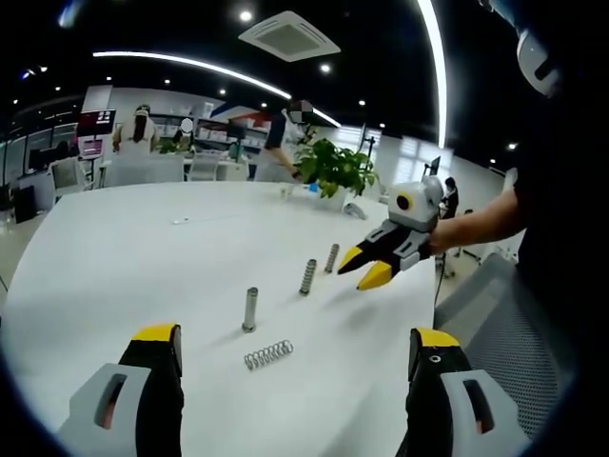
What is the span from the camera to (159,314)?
184 millimetres

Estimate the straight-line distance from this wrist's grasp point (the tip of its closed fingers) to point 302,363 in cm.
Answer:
10.0

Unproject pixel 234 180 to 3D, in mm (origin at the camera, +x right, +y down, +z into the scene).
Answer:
(-1061, -883, 2996)

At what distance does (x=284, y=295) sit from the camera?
0.289 m

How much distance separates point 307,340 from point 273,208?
613 millimetres

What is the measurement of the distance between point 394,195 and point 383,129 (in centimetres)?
522.0

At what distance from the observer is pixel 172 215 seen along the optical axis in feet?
1.561

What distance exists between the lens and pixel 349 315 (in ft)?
0.888

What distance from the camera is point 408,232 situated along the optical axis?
0.913 ft

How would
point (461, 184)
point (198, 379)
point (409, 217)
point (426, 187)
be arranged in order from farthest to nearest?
point (461, 184) > point (409, 217) > point (426, 187) > point (198, 379)

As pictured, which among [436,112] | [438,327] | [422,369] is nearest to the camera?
[422,369]

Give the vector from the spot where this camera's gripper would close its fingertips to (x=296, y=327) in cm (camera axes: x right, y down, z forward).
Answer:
(-1.0, 5.5, 11.5)

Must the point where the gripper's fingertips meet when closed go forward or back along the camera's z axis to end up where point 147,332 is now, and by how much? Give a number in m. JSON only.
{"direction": "back", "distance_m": 0.047}

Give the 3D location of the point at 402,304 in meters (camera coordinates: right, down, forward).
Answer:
(0.182, 0.123, 0.317)

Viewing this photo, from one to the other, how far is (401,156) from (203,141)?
482.0 centimetres

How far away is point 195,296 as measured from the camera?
0.235 m

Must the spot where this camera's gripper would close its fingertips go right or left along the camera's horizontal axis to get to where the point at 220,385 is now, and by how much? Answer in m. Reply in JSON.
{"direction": "left", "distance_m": 0.077}

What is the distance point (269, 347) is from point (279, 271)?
0.166m

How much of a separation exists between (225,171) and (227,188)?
2148 millimetres

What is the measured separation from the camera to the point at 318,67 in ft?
9.132

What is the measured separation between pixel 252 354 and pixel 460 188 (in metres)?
5.182

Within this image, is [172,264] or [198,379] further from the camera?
[172,264]

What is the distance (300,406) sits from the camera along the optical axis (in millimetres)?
132

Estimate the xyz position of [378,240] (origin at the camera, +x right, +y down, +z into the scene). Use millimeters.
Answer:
(115, 7, 285)

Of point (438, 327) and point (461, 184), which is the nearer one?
point (438, 327)

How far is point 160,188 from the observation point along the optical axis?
0.748 meters

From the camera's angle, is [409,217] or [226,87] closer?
[409,217]
